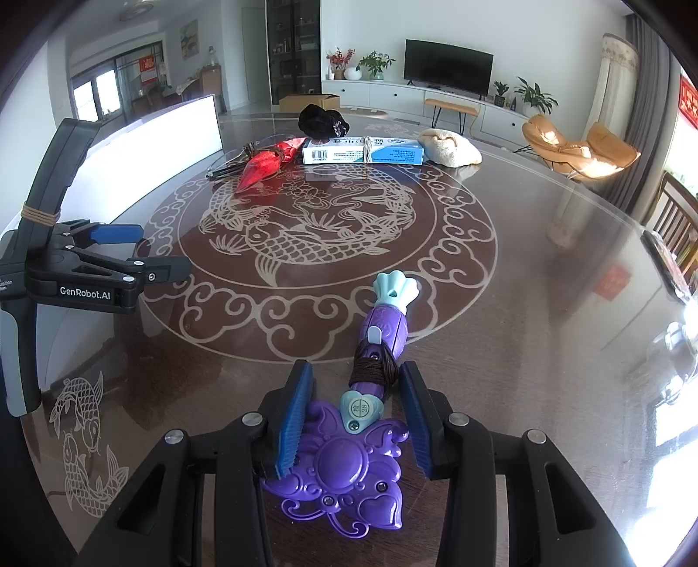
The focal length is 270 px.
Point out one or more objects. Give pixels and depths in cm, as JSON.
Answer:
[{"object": "purple toy", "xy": [375, 349], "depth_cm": 11.4}]

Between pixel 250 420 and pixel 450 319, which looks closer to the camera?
pixel 250 420

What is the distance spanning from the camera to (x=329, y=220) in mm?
209

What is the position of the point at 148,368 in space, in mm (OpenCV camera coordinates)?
(-123, 41, 122)

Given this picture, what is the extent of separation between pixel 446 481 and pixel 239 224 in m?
0.230

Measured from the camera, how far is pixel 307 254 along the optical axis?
18.2 cm

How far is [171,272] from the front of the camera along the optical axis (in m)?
0.146

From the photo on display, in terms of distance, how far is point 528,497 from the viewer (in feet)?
0.142

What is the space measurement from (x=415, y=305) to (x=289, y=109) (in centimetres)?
318.3

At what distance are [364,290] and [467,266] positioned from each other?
0.255 feet

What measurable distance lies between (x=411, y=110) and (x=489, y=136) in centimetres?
81.1

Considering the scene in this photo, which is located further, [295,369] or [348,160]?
[348,160]

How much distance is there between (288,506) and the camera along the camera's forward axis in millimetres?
78

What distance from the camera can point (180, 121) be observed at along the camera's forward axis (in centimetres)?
25.9

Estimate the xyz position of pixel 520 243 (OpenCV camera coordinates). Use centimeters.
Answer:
(14.7, -5.0, 20.0)

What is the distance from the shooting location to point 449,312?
15.2 cm

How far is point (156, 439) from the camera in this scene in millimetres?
97

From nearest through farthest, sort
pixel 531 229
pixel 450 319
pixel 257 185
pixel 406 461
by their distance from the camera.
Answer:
pixel 406 461 → pixel 450 319 → pixel 531 229 → pixel 257 185
